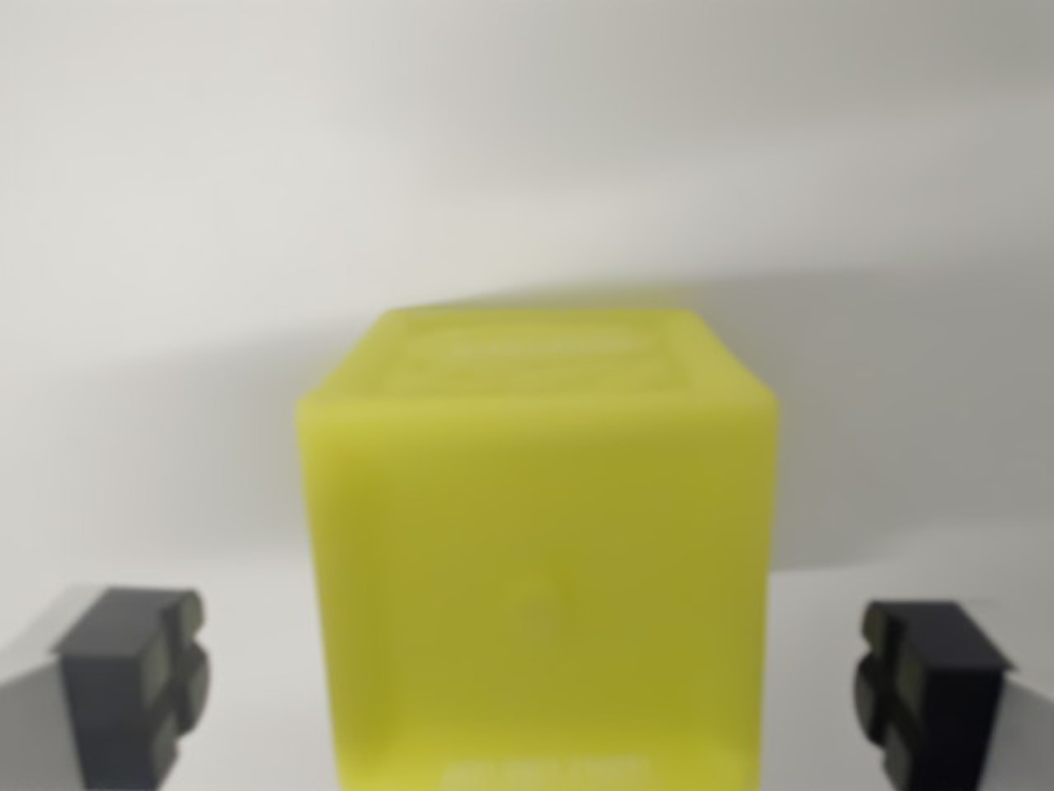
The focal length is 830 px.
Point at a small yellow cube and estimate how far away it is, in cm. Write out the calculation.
Pixel: (539, 485)
Opposite edges: (315, 550), (766, 550)
Apparent size = 766 - 315 = 451 px
Physical size ≈ 5.0 cm
Depth = focal length · physical size / apparent size = 830 · 5.0 / 451 = 9.2 cm
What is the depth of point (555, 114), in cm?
13.0
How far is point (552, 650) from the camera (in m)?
0.096
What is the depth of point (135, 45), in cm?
12.9
